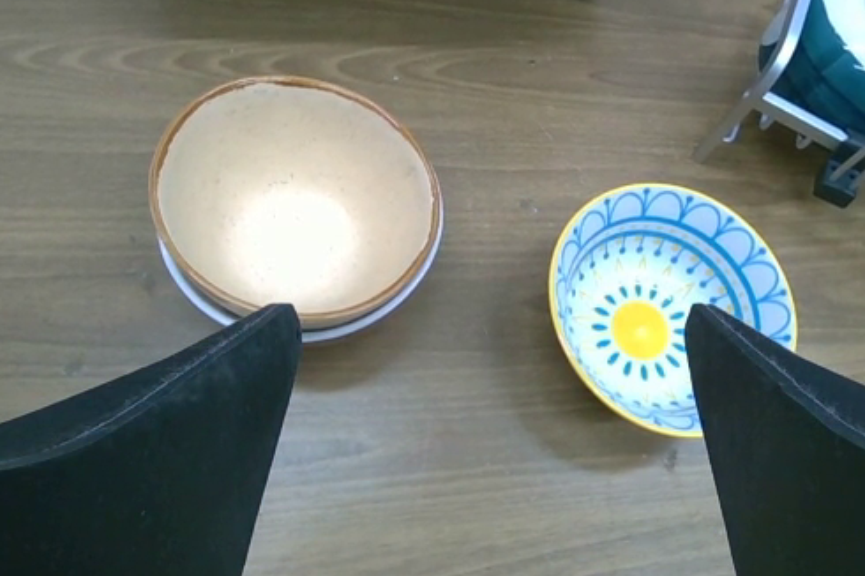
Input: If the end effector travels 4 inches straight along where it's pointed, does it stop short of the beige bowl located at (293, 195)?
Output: yes
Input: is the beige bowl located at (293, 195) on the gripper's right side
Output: no
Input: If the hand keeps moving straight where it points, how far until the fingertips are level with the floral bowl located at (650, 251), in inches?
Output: 5.8 inches
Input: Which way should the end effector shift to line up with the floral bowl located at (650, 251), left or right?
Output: right
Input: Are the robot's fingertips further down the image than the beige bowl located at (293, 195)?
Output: yes
